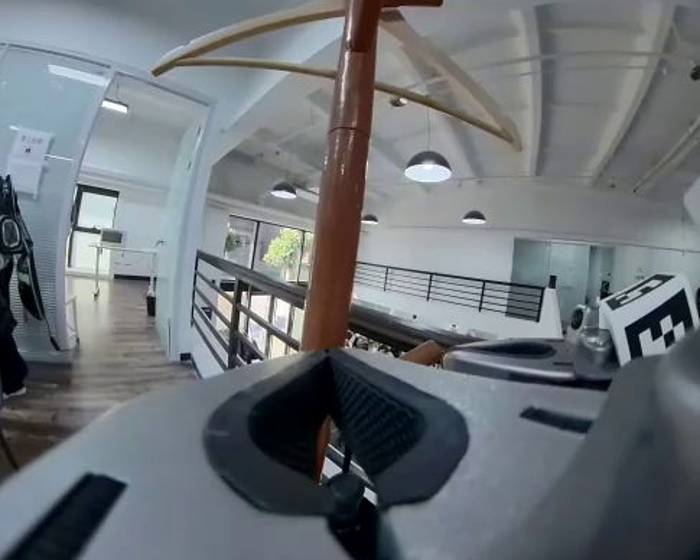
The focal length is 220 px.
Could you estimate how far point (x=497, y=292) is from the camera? 200 in.
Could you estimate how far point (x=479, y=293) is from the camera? 208 in.
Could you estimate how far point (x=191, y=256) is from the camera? 62 in.
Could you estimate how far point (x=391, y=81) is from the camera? 86 in.
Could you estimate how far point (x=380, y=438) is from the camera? 3 in.
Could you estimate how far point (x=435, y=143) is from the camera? 137 in.
